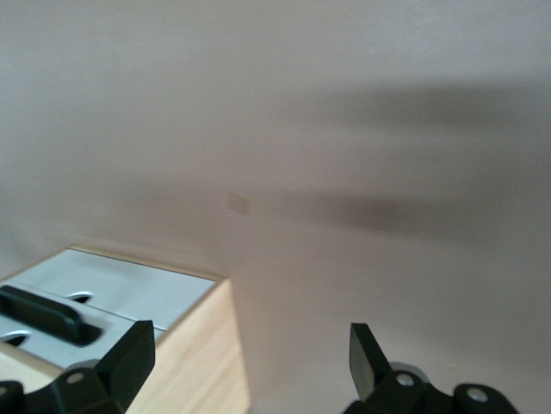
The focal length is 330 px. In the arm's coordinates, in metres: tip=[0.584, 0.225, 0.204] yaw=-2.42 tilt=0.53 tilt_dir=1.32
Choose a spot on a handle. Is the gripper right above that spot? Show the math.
Handle: pixel (50, 316)
Spot straight below the gripper: (354, 193)
Offset right in the picture ≈ -0.290 m
Offset up in the picture ≈ -0.135 m
Picture right, in the arm's axes = (cos(yaw), sin(yaw)) = (cos(-2.42), sin(-2.42)) = (-0.751, -0.661)
Picture up, in the arm's axes = (-sin(yaw), cos(yaw)) = (0.661, -0.751)
Move = offset right * picture right + offset up * picture up = -0.290 * (-0.751, -0.661) + (-0.135) * (0.661, -0.751) = (0.129, 0.293) m
Goal = tip + move = (0.584, 0.225) + (0.129, 0.293) = (0.713, 0.518) m
Length of the move = sqrt(0.129^2 + 0.293^2) = 0.320 m
Lined up (within 0.02 m)? 0.320 >= 0.02, so no
